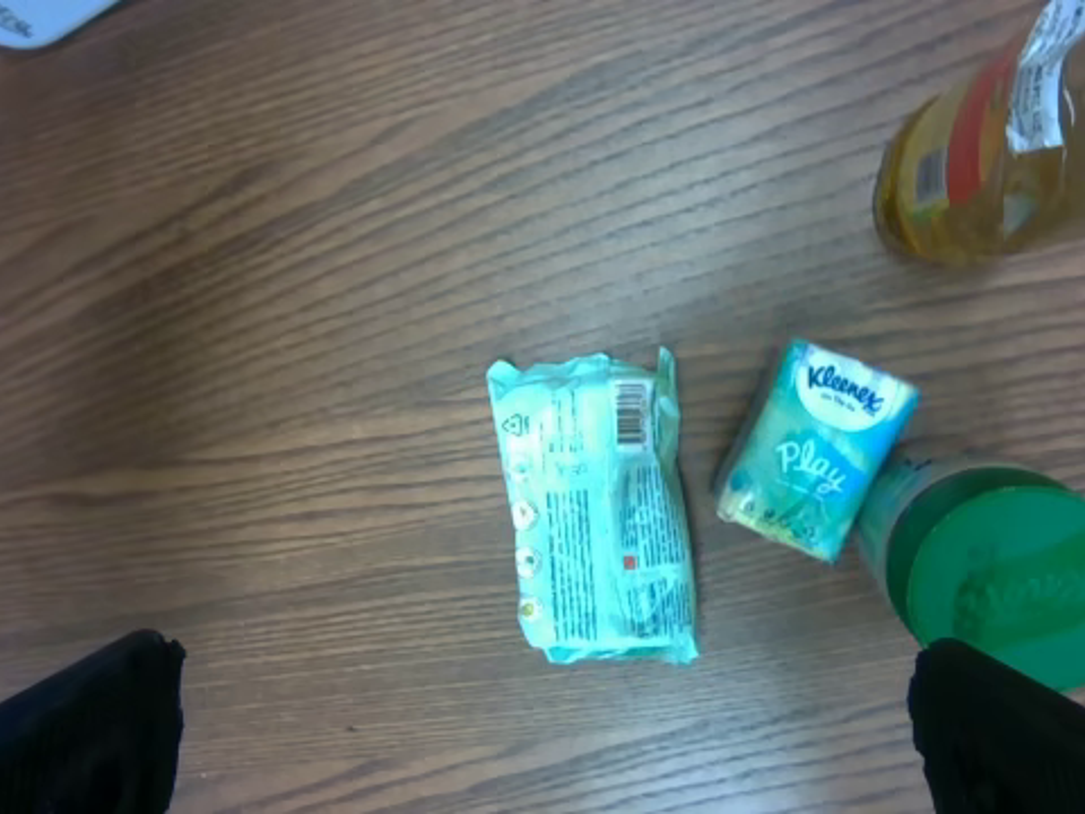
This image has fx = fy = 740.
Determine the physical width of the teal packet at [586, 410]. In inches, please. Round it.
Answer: 3
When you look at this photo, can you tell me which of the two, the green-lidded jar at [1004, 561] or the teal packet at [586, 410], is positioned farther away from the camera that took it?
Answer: teal packet
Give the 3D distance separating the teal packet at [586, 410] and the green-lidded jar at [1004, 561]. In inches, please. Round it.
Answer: 6
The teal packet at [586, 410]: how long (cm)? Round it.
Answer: 12
